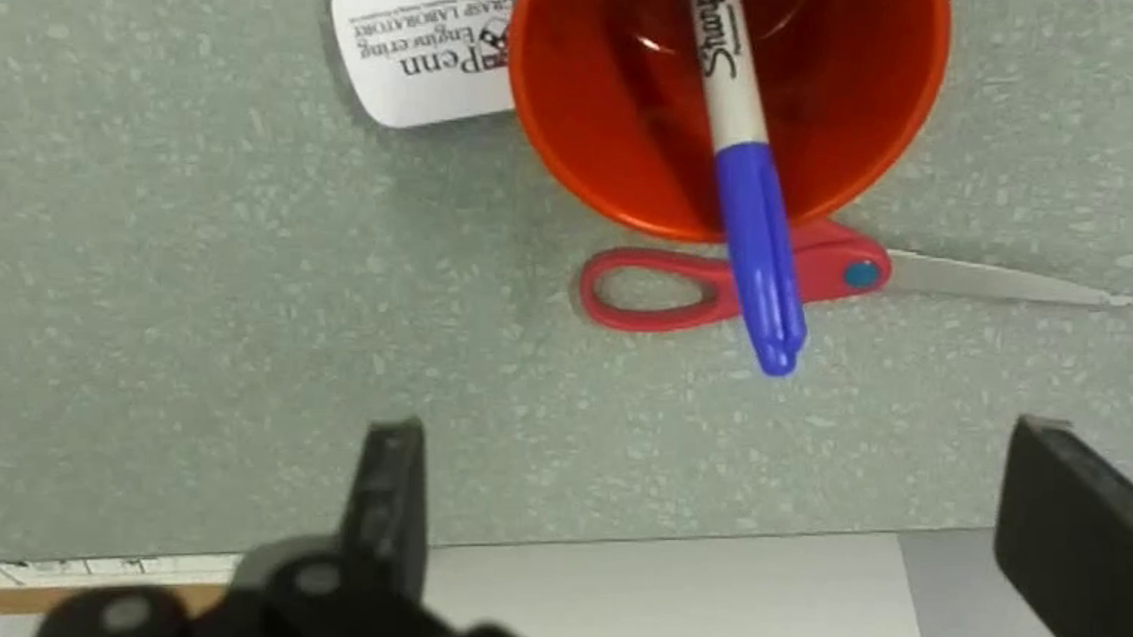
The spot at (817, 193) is 84 mm above the table.
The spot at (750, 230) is 99 mm above the table.
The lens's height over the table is 302 mm.
